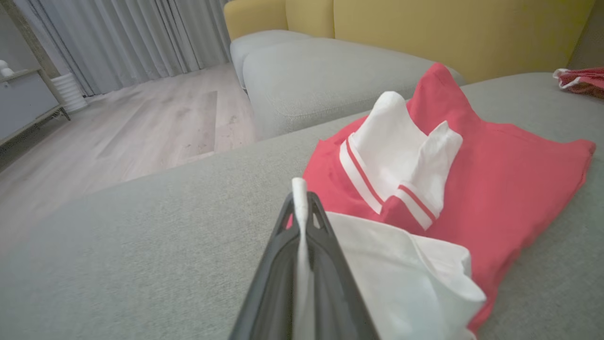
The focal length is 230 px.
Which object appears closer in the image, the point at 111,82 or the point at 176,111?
the point at 176,111

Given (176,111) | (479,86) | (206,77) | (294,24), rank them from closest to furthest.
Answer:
(479,86), (176,111), (294,24), (206,77)

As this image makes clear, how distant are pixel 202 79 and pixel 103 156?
161.4cm

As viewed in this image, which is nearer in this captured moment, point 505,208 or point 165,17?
point 505,208

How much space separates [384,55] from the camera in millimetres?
758

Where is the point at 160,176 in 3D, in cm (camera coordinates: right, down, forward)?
(-21.3, -0.5, 34.3)

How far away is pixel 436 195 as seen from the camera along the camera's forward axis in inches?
7.05

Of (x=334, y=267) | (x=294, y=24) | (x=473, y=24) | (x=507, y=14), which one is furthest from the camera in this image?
(x=294, y=24)

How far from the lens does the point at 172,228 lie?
232mm

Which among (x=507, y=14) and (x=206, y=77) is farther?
(x=206, y=77)

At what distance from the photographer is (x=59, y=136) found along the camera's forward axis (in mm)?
1795

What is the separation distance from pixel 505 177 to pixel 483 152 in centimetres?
4.3

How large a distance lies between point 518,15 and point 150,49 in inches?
143.57

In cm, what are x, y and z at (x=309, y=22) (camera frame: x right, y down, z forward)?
(5.6, -121.0, 174.5)

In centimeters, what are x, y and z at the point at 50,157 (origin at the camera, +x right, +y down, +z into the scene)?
(-169.1, -14.7, 146.5)

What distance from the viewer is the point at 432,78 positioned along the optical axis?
0.907ft

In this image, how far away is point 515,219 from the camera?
0.521ft

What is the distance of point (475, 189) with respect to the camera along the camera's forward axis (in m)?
0.20

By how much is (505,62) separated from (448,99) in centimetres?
51.1

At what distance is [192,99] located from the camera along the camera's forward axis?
78.57 inches

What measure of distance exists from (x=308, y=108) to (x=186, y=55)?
330.2cm

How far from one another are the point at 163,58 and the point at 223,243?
3.65 m

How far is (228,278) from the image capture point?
7.03 inches
